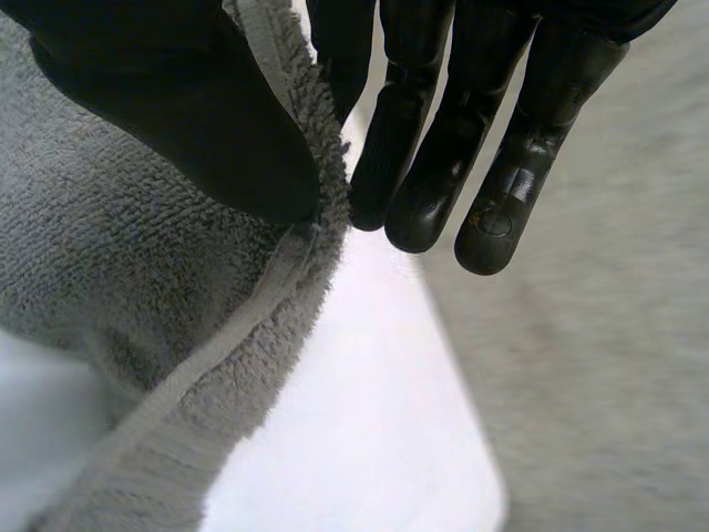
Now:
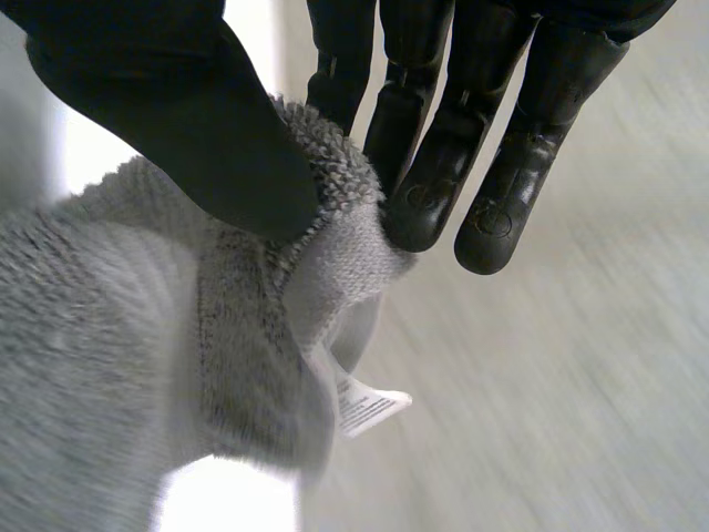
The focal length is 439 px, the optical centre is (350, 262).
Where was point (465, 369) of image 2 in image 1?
[462, 279]
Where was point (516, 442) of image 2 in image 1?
[510, 327]
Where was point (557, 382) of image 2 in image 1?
[533, 274]
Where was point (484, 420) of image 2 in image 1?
[483, 316]
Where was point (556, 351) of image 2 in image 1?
[528, 249]
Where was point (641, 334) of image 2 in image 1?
[591, 220]
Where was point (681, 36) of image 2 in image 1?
out of view
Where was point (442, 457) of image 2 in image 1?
[457, 350]
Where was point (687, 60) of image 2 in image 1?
out of view
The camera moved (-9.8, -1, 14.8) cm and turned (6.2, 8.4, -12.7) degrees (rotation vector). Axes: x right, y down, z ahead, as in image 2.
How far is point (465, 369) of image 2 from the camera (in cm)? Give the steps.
Same point in image 1: (462, 279)
Lens distortion: small
Without the rotation = (462, 279) rotated by (-6.2, -8.4, 12.7) degrees = (385, 343)
Parallax in x = 385 - 465 = -80 px
Pixels from centre = 385 - 350 = 35 px
Depth = (focal length · move right - pixels from centre · move ahead) / parallax = (439 · (-9.8) - 35 · 14.8) / (-80) = (-4302.2 - 518) / (-80) = -4820.2 / (-80) = 60.3 cm
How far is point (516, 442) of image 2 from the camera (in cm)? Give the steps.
Same point in image 1: (510, 327)
Lens distortion: small
Without the rotation = (510, 327) rotated by (-6.2, -8.4, 12.7) degrees = (421, 399)
Parallax in x = 421 - 516 = -95 px
Pixels from centre = 421 - 350 = 71 px
Depth = (focal length · move right - pixels from centre · move ahead) / parallax = (439 · (-9.8) - 71 · 14.8) / (-95) = (-4302.2 - 1050.8) / (-95) = -5353 / (-95) = 56.3 cm
